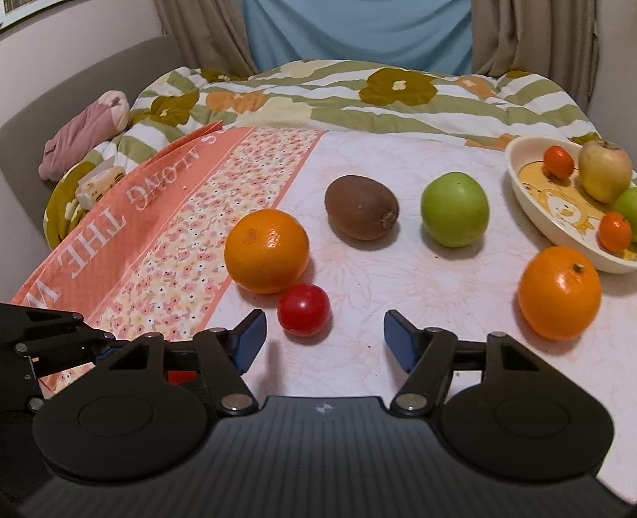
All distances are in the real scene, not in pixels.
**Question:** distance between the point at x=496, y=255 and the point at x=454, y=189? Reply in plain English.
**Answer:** The distance separating the point at x=496, y=255 and the point at x=454, y=189 is roughly 2.5 inches.

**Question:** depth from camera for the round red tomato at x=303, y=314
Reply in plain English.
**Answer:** In this image, the depth of the round red tomato at x=303, y=314 is roughly 6.5 inches.

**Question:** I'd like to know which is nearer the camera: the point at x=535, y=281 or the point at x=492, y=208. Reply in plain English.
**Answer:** In this photo, of the point at x=535, y=281 and the point at x=492, y=208, the one closer to the camera is the point at x=535, y=281.

